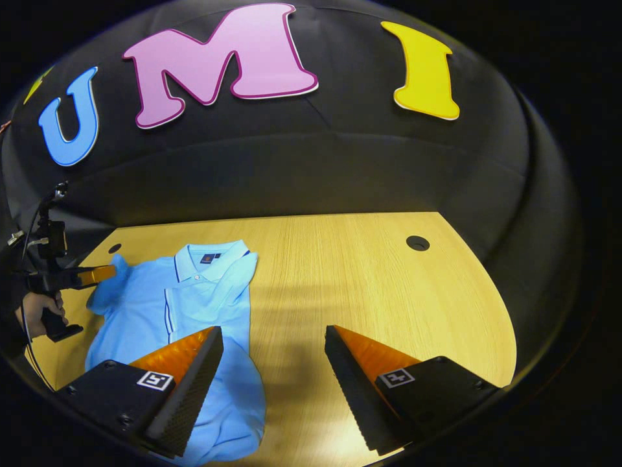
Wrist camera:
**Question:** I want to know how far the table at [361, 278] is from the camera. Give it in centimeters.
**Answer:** ~33.0 centimeters

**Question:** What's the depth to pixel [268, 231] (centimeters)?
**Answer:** ~47.3 centimeters

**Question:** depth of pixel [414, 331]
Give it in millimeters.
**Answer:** ~233 millimeters

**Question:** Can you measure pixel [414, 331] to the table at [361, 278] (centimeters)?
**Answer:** ~13.4 centimeters

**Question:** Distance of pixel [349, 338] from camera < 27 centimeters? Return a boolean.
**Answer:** true

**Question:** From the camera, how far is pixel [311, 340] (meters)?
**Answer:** ~0.236 meters

